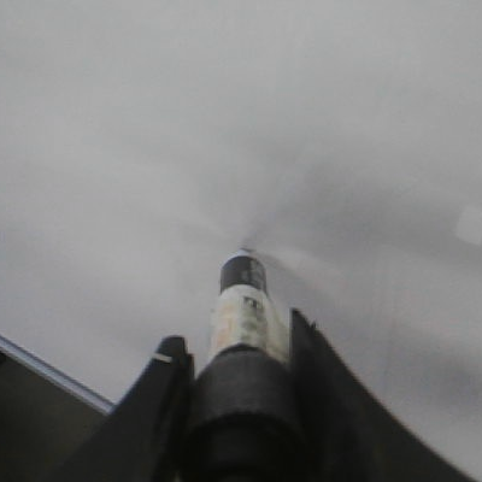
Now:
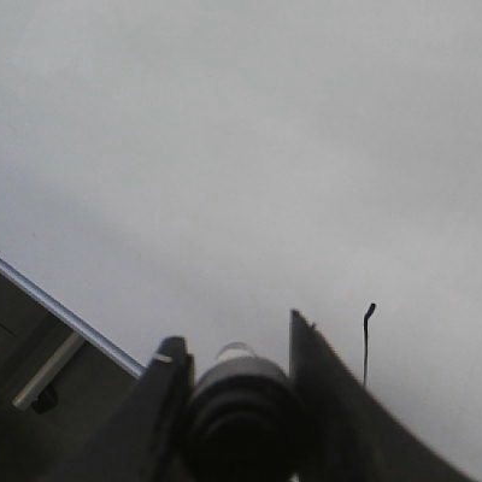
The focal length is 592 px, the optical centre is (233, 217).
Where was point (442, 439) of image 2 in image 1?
hidden
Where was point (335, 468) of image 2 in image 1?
on the gripper
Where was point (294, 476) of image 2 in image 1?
on the gripper
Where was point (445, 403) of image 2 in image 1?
[360, 364]
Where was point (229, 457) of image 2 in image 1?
on the gripper
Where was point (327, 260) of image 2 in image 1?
[175, 195]
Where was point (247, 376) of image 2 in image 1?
on the gripper
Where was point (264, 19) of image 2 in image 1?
out of view
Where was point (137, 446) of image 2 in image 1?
on the gripper
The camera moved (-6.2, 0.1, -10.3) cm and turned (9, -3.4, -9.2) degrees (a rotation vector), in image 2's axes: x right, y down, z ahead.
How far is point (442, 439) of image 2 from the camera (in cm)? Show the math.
In image 1: hidden, so can't triangulate
Estimated depth ≈ 32.3 cm
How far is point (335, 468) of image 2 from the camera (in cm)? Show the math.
In image 1: it moves with the camera, so can't triangulate
Estimated depth ≈ 7.0 cm
